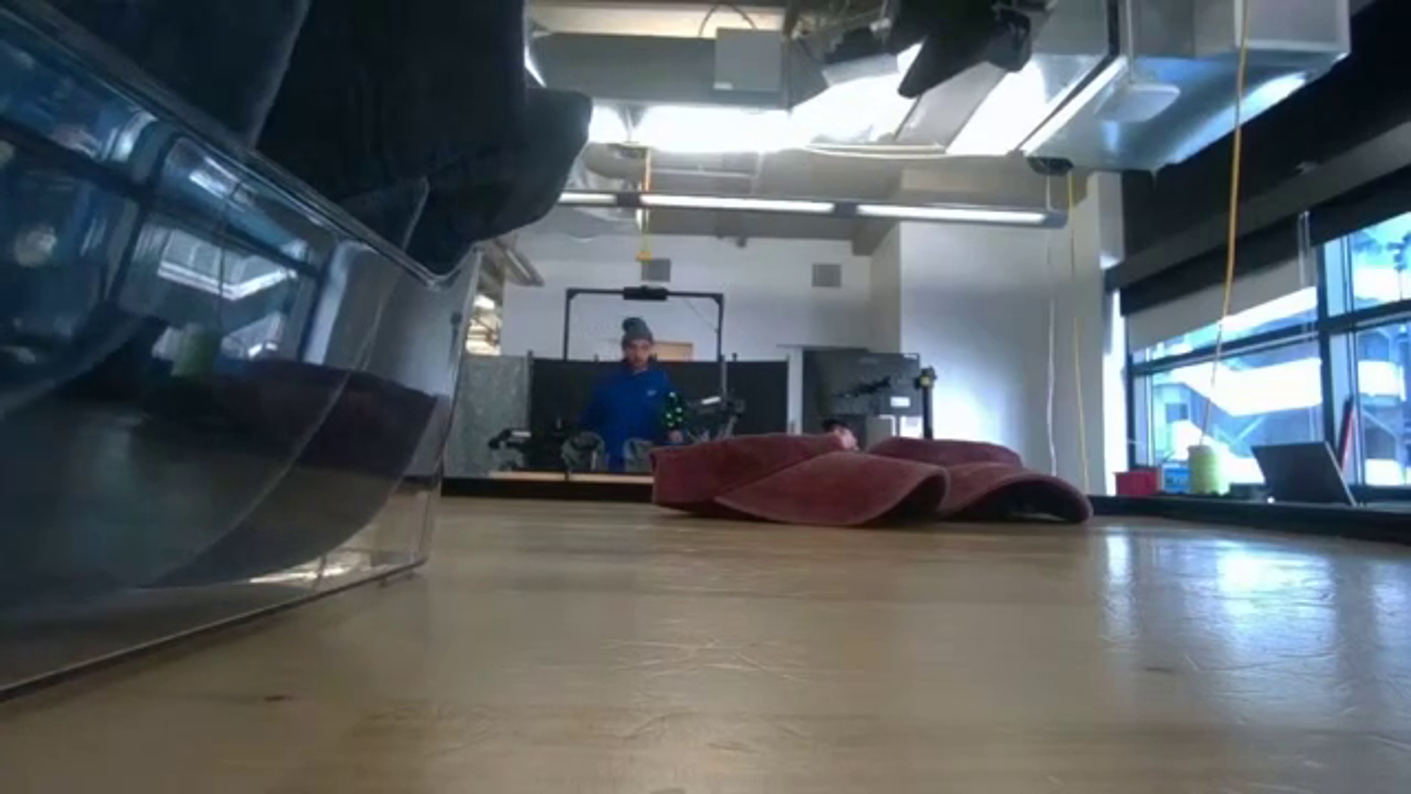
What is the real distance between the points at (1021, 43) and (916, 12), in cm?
11.0
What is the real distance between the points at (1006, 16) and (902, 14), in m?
0.12
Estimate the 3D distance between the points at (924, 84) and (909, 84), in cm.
1.0
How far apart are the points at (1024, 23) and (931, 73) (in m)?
0.08
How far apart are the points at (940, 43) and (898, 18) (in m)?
0.06
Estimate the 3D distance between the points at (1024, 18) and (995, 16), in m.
0.03
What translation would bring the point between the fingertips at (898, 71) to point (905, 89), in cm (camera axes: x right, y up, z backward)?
0.9, -0.3, -1.9
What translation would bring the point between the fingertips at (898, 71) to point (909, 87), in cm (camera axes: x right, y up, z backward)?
1.2, -0.2, -1.8
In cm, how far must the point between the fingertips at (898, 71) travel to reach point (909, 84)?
2.1
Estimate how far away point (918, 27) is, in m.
0.41
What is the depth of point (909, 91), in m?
0.46
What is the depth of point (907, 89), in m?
0.46
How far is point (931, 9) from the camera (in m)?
0.41
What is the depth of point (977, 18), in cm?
45.9
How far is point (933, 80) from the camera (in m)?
0.46
